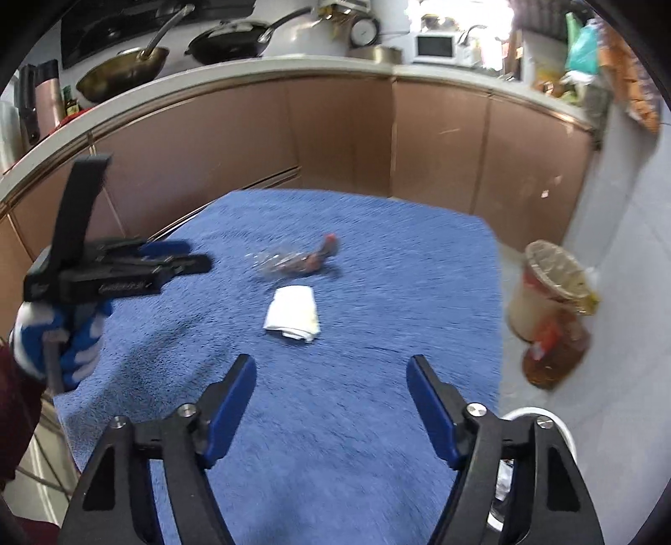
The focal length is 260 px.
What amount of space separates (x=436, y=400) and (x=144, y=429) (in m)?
0.102

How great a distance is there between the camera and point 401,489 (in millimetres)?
149

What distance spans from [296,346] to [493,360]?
0.204 metres

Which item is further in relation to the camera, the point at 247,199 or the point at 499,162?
the point at 499,162

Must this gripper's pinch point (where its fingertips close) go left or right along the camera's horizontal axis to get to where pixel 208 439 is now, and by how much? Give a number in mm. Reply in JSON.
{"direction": "left", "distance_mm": 39}

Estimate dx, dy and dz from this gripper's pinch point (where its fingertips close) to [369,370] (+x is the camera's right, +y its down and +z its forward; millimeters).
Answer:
(34, 37, 101)

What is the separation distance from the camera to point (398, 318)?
270 mm

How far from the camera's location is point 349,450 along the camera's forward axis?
17.8 cm

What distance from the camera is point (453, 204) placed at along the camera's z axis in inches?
42.23

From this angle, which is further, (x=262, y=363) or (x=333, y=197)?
(x=333, y=197)

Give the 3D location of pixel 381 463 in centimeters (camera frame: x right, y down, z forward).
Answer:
(3.9, 13.5, 16.7)

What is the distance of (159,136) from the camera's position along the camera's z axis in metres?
0.416

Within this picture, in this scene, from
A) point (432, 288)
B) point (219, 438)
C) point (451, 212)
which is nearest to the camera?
point (219, 438)

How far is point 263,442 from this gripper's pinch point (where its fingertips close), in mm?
122

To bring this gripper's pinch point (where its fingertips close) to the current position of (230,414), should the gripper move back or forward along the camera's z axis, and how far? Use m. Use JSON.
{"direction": "back", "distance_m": 0.050}

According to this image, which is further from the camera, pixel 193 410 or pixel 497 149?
pixel 497 149

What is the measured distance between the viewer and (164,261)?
6.17 inches

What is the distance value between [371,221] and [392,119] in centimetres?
94.0

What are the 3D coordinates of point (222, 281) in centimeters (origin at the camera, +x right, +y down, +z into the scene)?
(-15.3, -1.4, 33.6)

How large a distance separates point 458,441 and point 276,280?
0.292m

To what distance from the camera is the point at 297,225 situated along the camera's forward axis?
1.370ft

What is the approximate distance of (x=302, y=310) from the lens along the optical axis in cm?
26.8

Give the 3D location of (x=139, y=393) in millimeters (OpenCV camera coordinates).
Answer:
(-216, 114, 212)

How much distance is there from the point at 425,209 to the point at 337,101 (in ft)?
2.081

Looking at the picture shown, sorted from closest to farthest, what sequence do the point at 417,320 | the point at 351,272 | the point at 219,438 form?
the point at 219,438, the point at 417,320, the point at 351,272

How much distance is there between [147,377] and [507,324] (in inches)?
40.29

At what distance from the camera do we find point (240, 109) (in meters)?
0.532
